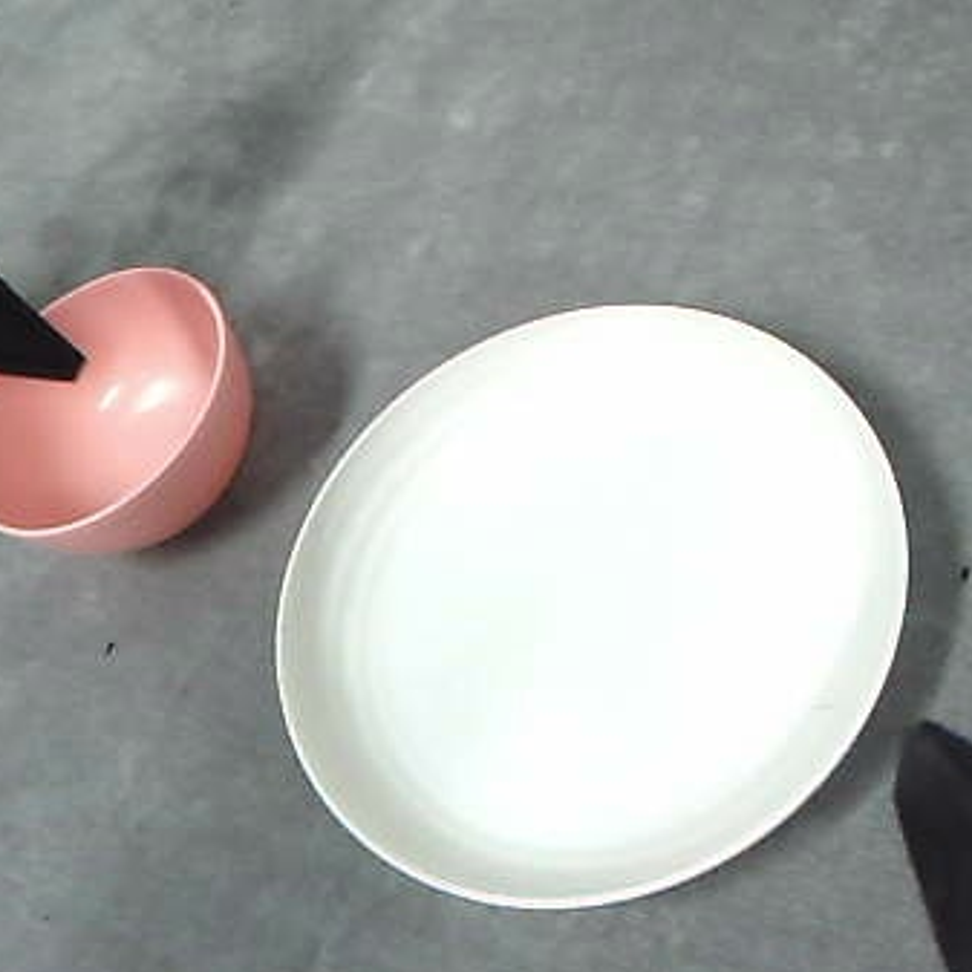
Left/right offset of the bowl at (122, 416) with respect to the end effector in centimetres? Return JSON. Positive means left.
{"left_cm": 12.4}
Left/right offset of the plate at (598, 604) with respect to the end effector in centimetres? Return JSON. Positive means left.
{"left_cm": -5.7}
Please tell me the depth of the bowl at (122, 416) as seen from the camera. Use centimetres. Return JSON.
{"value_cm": 54.3}
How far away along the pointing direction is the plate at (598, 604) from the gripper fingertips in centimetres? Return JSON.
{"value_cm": 26.3}
